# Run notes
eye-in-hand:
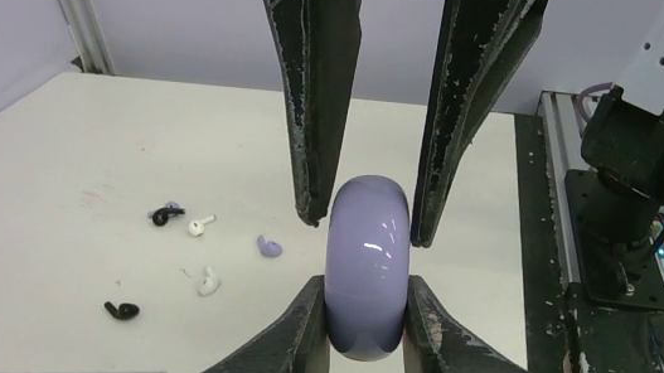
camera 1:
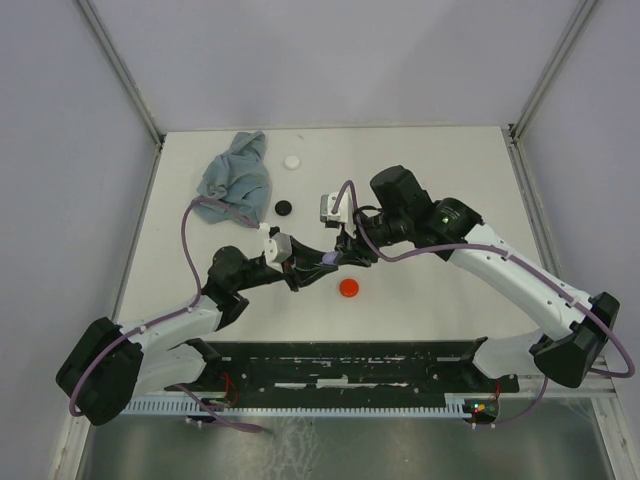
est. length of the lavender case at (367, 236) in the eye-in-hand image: 4.6 cm
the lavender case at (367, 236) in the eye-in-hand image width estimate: 2.0 cm
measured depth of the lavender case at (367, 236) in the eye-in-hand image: 11.6 cm
